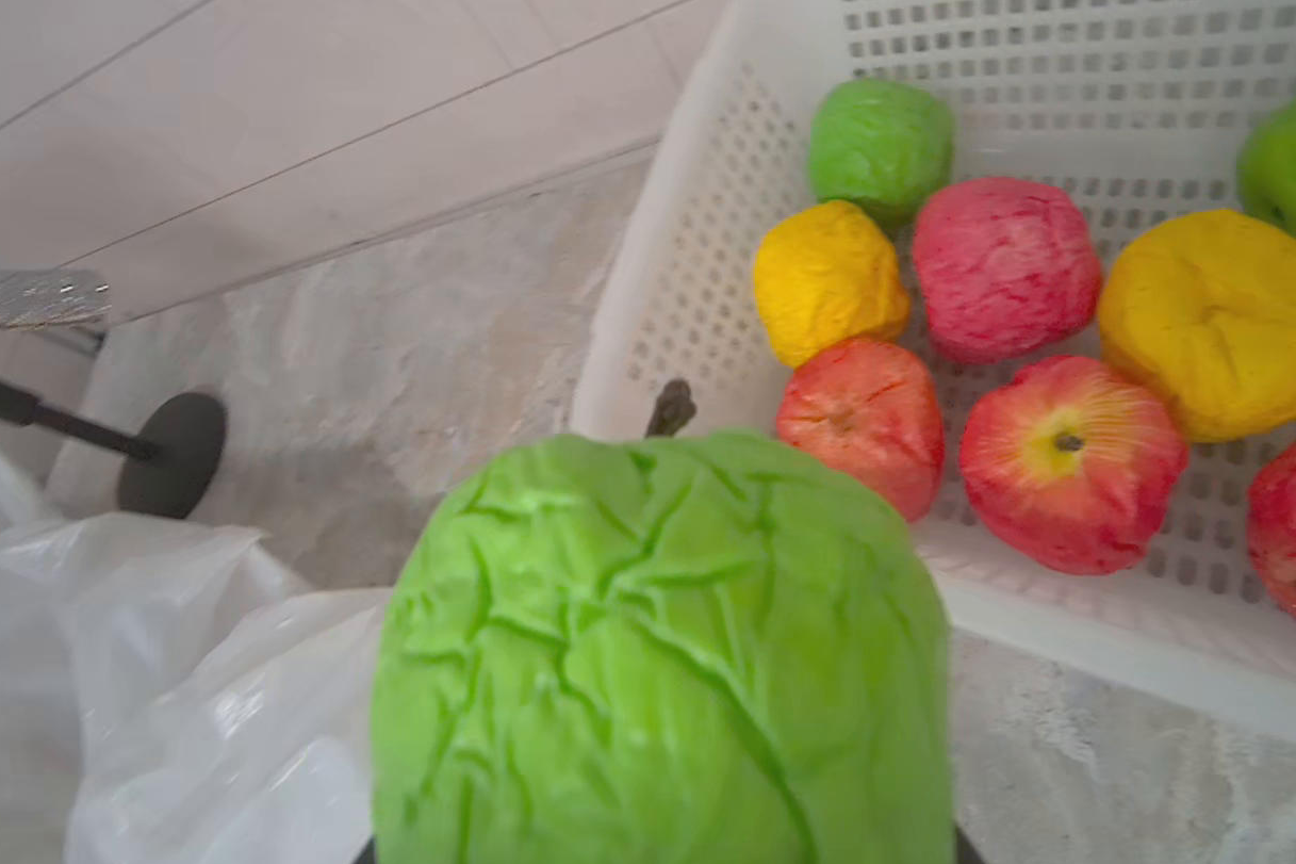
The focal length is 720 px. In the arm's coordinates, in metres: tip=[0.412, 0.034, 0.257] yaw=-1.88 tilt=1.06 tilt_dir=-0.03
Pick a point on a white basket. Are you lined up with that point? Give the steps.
White basket: pixel (1106, 27)
Where the gripper would land if it went straight down: (673, 751)
Offset right in the picture ≈ 0.125 m
Offset up in the picture ≈ 0.266 m
Picture right, in the arm's axes = (cos(yaw), sin(yaw)) = (cos(-1.88), sin(-1.88)) = (-0.304, -0.953)
Picture up, in the arm's axes = (-sin(yaw), cos(yaw)) = (0.953, -0.304)
Move = offset right × picture right + offset up × picture up = 0.125 × (-0.304, -0.953) + 0.266 × (0.953, -0.304) = (0.215, -0.200) m
Goal = tip + move = (0.412, 0.034) + (0.215, -0.200) = (0.627, -0.166) m
Distance to move = √(0.215² + (-0.200)²) = 0.294 m
Lined up (within 0.02 m)? 0.294 ≥ 0.02, so no
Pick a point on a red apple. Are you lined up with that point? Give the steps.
Red apple: pixel (1070, 440)
Where the gripper would land if it went straight down: (673, 751)
Offset right in the picture ≈ 0.069 m
Offset up in the picture ≈ 0.094 m
Picture right, in the arm's axes = (cos(yaw), sin(yaw)) = (cos(-1.88), sin(-1.88)) = (-0.304, -0.953)
Picture up, in the arm's axes = (-sin(yaw), cos(yaw)) = (0.953, -0.304)
Move = offset right × picture right + offset up × picture up = 0.069 × (-0.304, -0.953) + 0.094 × (0.953, -0.304) = (0.069, -0.094) m
Goal = tip + move = (0.412, 0.034) + (0.069, -0.094) = (0.481, -0.060) m
Distance to move = √(0.069² + (-0.094)²) = 0.117 m
Lined up (within 0.02 m)? 0.117 ≥ 0.02, so no
